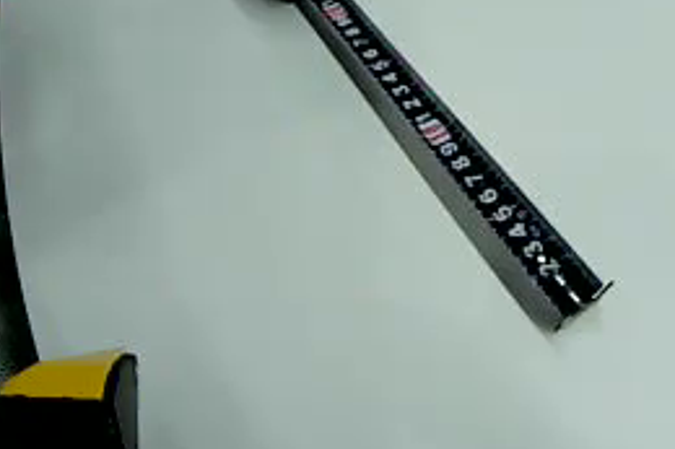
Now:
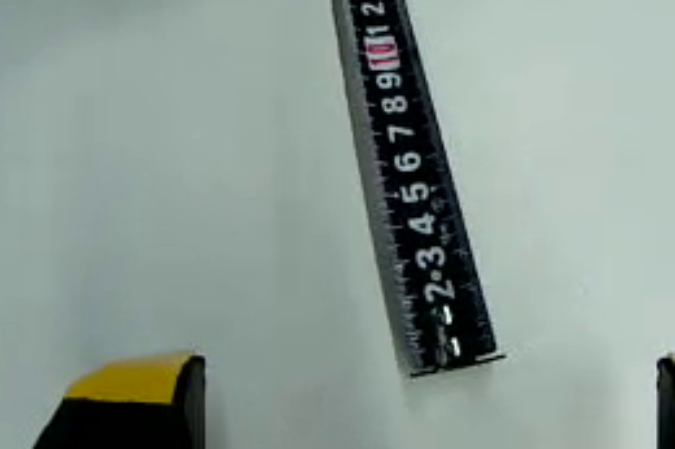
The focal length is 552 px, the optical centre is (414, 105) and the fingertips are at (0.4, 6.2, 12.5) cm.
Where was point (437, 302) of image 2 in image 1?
[550, 274]
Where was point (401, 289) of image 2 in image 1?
[525, 275]
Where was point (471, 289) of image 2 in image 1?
[569, 256]
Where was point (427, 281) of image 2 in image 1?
[537, 264]
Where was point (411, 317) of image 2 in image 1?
[541, 290]
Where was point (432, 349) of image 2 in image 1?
[564, 305]
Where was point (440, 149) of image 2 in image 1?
[507, 180]
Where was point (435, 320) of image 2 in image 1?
[555, 285]
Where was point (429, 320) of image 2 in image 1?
[552, 287]
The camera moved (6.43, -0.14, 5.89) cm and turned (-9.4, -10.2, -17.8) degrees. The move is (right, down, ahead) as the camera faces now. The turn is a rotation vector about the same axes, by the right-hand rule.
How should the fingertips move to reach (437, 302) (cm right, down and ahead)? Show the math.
In image 1: (550, 274)
Lens distortion: small
Corrected for the turn = (550, 274) rotated by (9.4, 10.2, 17.8) degrees = (604, 235)
Disparity in x = 604 − 437 = 167 px
Pixels from centre = 604 − 414 = 190 px
Depth = (focal length × move right − pixels from centre × move ahead) / disparity = (552 × 6.43 − 190 × 5.89) / 167 = (3549.36 − 1119.1) / 167 = 2430.26 / 167 = 14.6 cm
Right of the camera ≈ 0.6 cm
Down from the camera ≈ 5.5 cm
Offset = (right, down, depth) − fingertips = (0.6, 5.5, 14.6) − (0.4, 6.2, 12.5) = (0.2, -0.7, 2.1) cm
Between the fingers? no
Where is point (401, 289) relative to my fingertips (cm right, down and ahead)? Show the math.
In image 1: (525, 275)
Lens distortion: small
Corrected for the turn = (525, 275) rotated by (9.4, 10.2, 17.8) degrees = (579, 227)
Disparity in x = 579 − 401 = 178 px
Pixels from centre = 579 − 414 = 165 px
Depth = (focal length × move right − pixels from centre × move ahead) / disparity = (552 × 6.43 − 165 × 5.89) / 178 = (3549.36 − 971.85) / 178 = 2577.51 / 178 = 14.5 cm
Right of the camera ≈ -0.4 cm
Down from the camera ≈ 5.0 cm
Offset = (right, down, depth) − fingertips = (-0.4, 5.0, 14.5) − (0.4, 6.2, 12.5) = (-0.8, -1.2, 2.0) cm
Between the fingers? no
